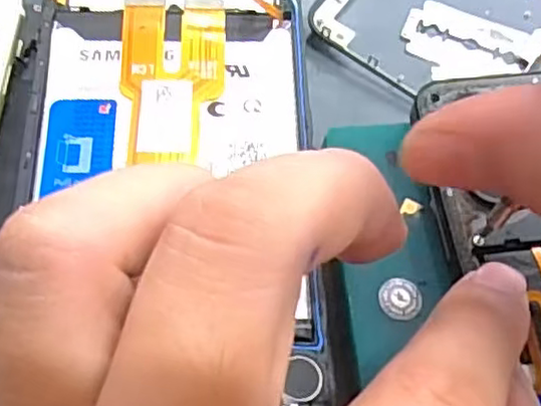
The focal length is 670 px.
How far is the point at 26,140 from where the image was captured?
6.58 inches

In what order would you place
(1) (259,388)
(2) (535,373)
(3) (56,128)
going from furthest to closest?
(3) (56,128)
(2) (535,373)
(1) (259,388)

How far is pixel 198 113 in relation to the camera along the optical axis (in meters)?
0.174

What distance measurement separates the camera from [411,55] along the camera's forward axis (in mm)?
217

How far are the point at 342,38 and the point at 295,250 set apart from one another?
13.0 cm

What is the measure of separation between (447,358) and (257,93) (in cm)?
9.0

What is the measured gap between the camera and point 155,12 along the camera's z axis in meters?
0.187

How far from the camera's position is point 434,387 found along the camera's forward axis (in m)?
0.109

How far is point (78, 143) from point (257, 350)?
9.6cm

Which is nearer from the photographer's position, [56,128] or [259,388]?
[259,388]

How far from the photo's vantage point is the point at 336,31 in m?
0.210

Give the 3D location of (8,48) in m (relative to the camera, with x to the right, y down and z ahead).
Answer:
(-0.072, -0.043, 0.182)

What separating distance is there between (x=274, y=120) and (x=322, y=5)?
0.058 metres

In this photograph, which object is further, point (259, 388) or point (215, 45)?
point (215, 45)

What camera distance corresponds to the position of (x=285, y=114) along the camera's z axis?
178 mm

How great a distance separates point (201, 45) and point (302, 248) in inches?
4.03

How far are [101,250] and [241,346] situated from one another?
0.025m

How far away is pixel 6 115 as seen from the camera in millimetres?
177

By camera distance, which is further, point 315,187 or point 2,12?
point 2,12

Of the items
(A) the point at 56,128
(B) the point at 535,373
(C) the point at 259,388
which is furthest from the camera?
(A) the point at 56,128

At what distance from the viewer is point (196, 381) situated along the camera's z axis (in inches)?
3.39

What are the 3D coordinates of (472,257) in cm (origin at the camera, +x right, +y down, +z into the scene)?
(4.7, 1.3, 16.1)

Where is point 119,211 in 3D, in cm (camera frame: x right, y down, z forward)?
(-2.3, 0.1, 10.0)
